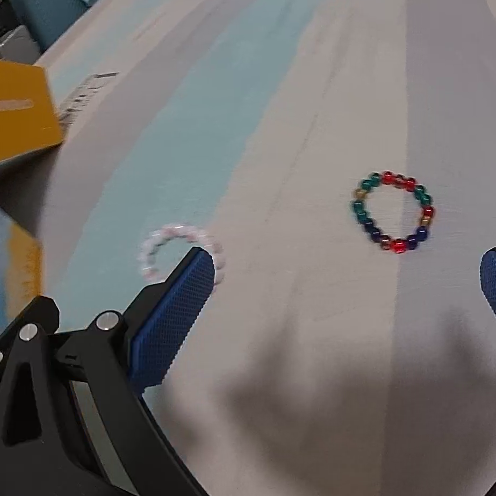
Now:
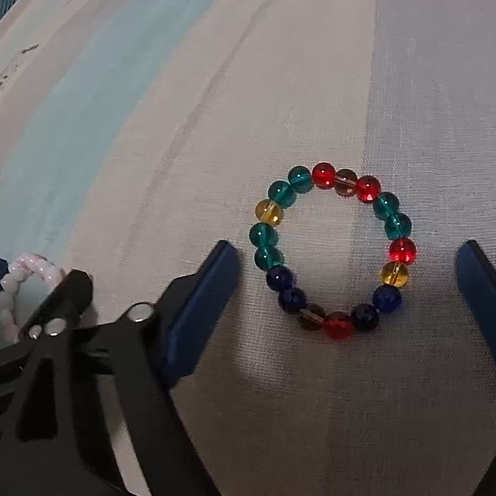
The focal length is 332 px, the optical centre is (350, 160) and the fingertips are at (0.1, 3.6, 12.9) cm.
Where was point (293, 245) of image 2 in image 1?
[373, 213]
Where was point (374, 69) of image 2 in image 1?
[409, 121]
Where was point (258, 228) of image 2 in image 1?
[356, 203]
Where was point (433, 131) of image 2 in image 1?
[443, 158]
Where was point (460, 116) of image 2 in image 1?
[460, 151]
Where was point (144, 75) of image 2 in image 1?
[250, 114]
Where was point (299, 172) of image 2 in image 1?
[373, 175]
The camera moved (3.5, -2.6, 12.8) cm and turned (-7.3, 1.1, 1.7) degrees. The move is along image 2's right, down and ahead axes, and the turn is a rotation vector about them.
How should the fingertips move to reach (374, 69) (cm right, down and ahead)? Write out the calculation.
Same point in image 1: (409, 121)
Lens distortion: small
Without the rotation = (409, 121) rotated by (7.3, -1.1, -1.7) degrees = (402, 76)
Disparity in x = 402 - 374 = 28 px
Pixels from centre = 402 - 350 = 52 px
Depth = (focal length * move right - pixels from centre * move ahead) / disparity = (332 * 3.5 - 52 * 12.8) / 28 = (1162 - 665.6) / 28 = 496.4 / 28 = 17.7 cm
Right of the camera ≈ 1.3 cm
Down from the camera ≈ -5.0 cm
Offset = (right, down, depth) - fingertips = (1.3, -5.0, 17.7) - (0.1, 3.6, 12.9) = (1.2, -8.6, 4.8) cm
If I closed now, would that point be between the fingertips? no
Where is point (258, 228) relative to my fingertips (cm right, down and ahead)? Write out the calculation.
Same point in image 1: (356, 203)
Lens distortion: small
Without the rotation = (356, 203) rotated by (7.3, -1.1, -1.7) degrees = (350, 160)
Disparity in x = 350 - 258 = 92 px
Pixels from centre = 350 - 350 = 0 px
Depth = (focal length * move right - pixels from centre * move ahead) / disparity = (332 * 3.5 - 0 * 12.8) / 92 = (1162 - 0) / 92 = 1162 / 92 = 12.6 cm
Right of the camera ≈ -3.7 cm
Down from the camera ≈ 2.7 cm
Offset = (right, down, depth) - fingertips = (-3.7, 2.7, 12.6) - (0.1, 3.6, 12.9) = (-3.8, -0.9, -0.3) cm
If I closed now, would that point be between the fingertips? maybe
